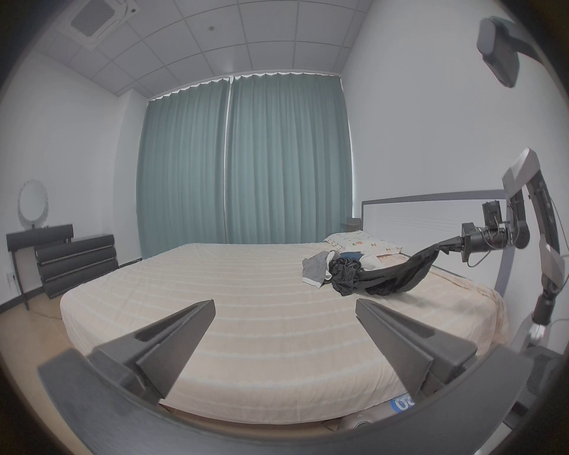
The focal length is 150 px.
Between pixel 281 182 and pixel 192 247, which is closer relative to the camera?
pixel 192 247

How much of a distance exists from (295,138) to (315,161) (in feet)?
1.364

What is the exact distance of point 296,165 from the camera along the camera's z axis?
190.1 cm

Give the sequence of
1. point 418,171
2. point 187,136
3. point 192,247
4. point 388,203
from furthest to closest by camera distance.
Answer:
point 187,136 → point 192,247 → point 388,203 → point 418,171

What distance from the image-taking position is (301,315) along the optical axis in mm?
478

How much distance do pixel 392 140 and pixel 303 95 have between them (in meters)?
1.519

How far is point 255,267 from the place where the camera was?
0.935m

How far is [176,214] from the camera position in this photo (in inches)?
76.92

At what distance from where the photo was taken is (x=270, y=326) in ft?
1.396

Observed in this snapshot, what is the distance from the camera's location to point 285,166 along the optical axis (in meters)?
1.901

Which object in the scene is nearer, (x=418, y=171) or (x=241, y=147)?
(x=418, y=171)

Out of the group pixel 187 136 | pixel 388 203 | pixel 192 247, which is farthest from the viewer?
pixel 187 136

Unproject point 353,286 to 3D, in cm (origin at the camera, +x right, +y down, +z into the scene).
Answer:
(30.0, 25.4, 60.2)

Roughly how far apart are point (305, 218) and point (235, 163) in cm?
117.7

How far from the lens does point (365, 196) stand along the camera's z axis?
160.0 cm

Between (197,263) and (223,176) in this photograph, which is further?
(223,176)

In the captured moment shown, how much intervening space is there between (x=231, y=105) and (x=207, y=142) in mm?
663

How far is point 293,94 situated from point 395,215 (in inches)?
81.93

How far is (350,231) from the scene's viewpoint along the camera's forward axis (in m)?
1.875

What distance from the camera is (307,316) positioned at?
472 millimetres

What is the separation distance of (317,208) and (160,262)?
1.778 m

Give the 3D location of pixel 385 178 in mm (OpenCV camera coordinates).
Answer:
(924, -449, 1213)

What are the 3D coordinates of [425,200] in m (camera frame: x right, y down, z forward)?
(0.909, -0.176, 0.764)
